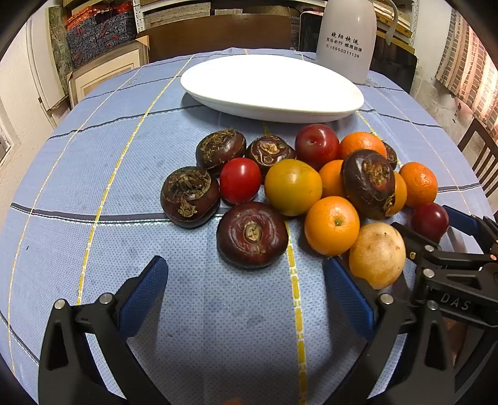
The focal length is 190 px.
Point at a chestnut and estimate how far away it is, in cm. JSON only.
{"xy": [251, 232], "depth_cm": 10.4}
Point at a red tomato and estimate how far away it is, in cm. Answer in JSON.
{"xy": [241, 174], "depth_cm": 12.0}
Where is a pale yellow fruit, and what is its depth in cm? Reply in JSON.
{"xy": [377, 255], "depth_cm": 8.6}
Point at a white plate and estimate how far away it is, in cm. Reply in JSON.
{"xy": [267, 88], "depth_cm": 24.8}
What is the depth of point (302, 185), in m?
0.11
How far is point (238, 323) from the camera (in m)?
0.09
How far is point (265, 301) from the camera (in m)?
0.10
